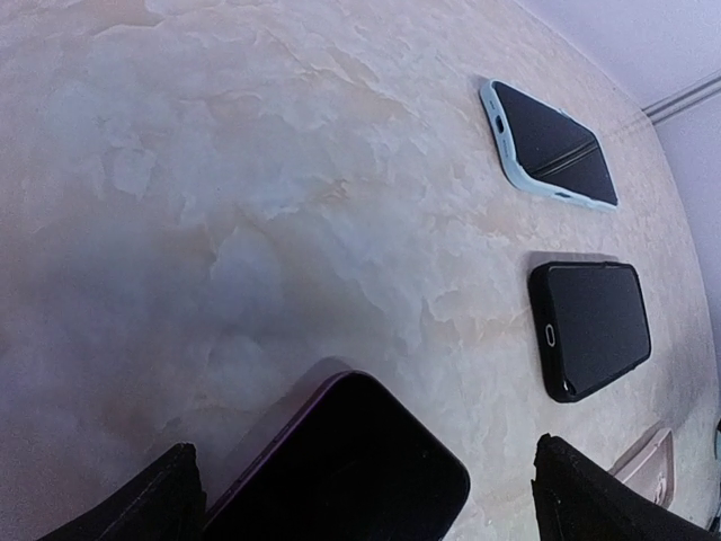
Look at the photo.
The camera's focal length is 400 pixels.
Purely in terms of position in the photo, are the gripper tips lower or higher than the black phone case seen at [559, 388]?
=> lower
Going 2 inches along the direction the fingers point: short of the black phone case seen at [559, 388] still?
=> yes
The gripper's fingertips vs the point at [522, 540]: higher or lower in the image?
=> higher
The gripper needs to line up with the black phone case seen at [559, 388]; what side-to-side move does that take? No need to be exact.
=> right: 4 inches
